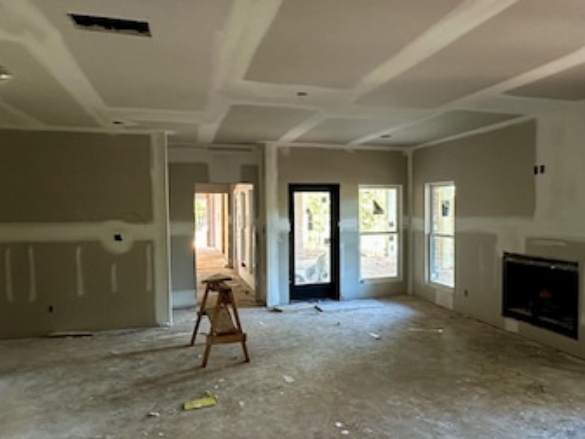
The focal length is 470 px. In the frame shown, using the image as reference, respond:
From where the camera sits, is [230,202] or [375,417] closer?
[375,417]

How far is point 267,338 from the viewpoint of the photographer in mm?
5427

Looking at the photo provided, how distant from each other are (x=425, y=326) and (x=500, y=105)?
2852 millimetres

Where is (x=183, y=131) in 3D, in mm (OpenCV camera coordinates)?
(-1331, -1114, 6160)

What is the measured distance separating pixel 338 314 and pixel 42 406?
373 cm

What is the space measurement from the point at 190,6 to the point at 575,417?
11.7 feet

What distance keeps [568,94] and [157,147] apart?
474cm

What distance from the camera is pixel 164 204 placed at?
6255 millimetres

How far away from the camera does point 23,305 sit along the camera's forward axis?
5982mm

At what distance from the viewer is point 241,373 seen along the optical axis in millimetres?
4300

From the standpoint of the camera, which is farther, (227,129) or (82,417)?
(227,129)

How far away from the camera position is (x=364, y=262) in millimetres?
7783

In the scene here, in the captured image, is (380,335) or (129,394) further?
(380,335)

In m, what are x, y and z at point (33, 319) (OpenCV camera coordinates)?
(-3.04, 1.21, 6.00)

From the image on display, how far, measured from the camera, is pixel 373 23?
2463 mm

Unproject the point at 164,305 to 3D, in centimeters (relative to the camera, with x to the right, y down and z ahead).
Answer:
(-161, 112, 628)

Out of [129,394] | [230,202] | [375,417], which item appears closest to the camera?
[375,417]

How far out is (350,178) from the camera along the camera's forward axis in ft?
24.8

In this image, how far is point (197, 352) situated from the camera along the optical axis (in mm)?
5018

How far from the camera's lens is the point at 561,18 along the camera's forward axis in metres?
2.30

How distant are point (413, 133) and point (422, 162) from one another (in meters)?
1.28

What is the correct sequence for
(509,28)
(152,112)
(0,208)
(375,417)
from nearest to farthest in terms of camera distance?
(509,28) < (375,417) < (152,112) < (0,208)

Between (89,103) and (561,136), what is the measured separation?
464 cm
